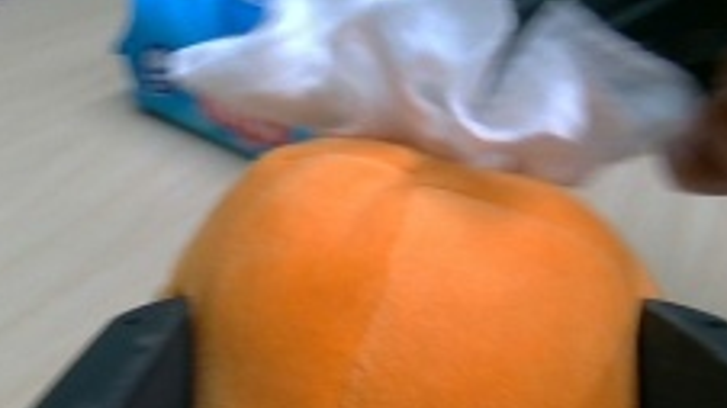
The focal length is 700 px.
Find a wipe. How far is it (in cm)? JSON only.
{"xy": [390, 53], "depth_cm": 11.1}
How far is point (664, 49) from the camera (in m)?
0.125
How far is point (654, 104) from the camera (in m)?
0.120
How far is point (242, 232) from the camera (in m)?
0.095
